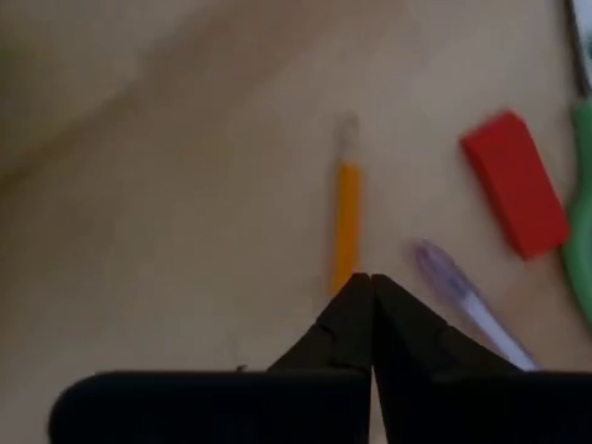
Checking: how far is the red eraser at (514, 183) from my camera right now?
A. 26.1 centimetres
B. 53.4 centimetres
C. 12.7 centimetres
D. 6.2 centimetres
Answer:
C
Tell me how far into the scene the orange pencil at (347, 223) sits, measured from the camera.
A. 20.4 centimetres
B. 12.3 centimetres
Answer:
B
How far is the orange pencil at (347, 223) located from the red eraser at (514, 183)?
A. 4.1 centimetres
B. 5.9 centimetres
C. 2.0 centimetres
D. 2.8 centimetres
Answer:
B
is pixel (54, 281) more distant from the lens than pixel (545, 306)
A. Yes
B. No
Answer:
B
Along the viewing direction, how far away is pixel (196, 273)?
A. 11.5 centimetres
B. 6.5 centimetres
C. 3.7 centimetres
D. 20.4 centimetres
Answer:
A
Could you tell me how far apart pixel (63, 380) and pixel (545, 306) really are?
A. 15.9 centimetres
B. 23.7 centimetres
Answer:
A
